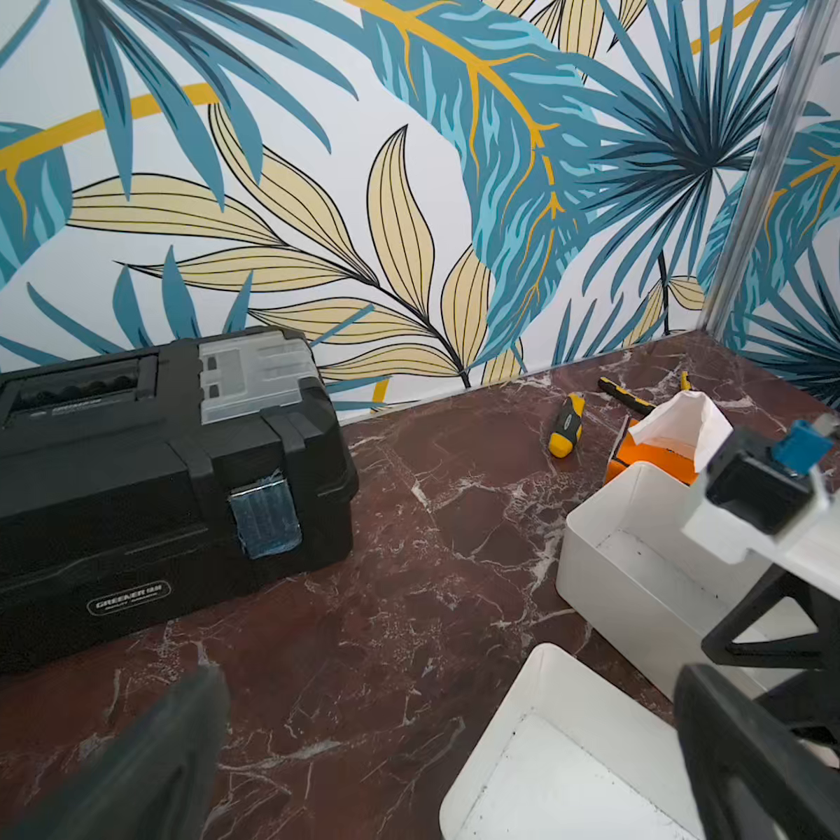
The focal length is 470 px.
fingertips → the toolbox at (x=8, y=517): 14.9 in
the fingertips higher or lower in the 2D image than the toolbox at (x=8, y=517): lower
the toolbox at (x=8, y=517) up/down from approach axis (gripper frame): down: 4.5 in
